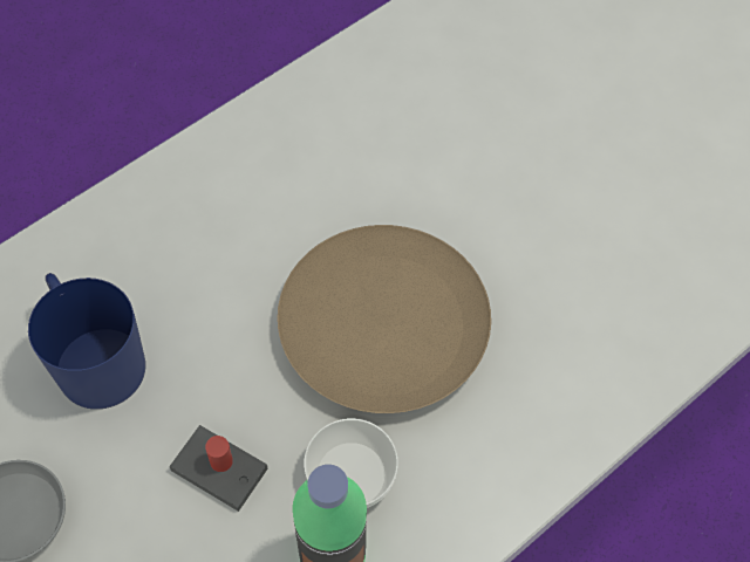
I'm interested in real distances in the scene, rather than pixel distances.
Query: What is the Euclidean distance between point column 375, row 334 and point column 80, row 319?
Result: 280 millimetres
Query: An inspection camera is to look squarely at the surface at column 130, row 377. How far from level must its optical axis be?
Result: 3°
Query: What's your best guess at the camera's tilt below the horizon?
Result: 60°
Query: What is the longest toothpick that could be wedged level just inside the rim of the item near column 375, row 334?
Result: 202 millimetres
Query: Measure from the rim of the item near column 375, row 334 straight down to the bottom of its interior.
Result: 19 millimetres
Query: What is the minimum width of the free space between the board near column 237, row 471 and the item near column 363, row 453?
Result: 37 millimetres
